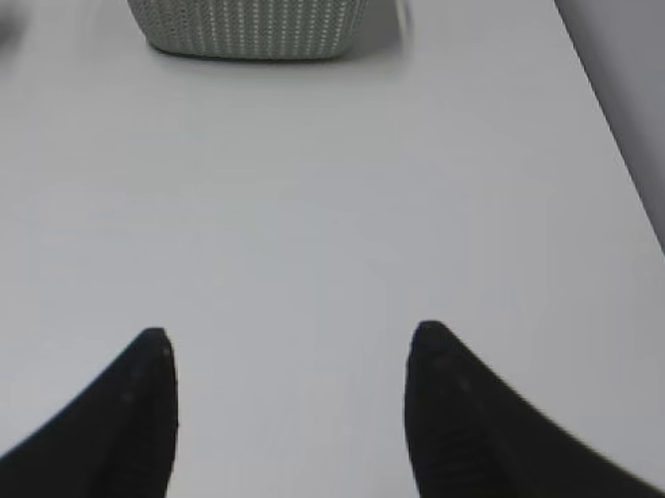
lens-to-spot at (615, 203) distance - 0.445 m
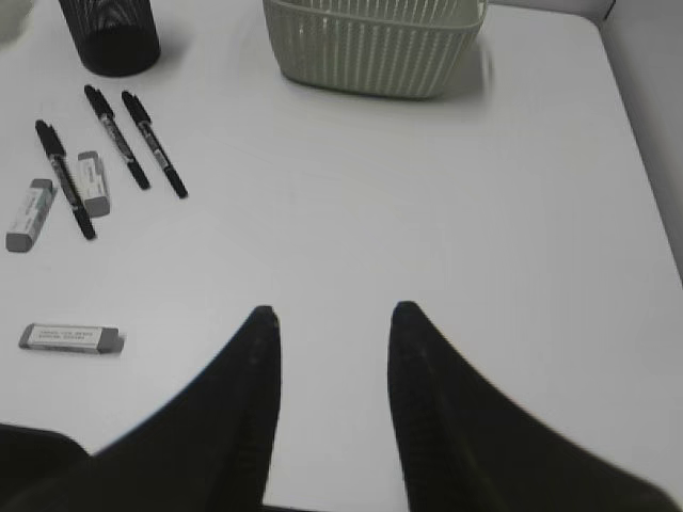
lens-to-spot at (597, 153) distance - 0.482 m
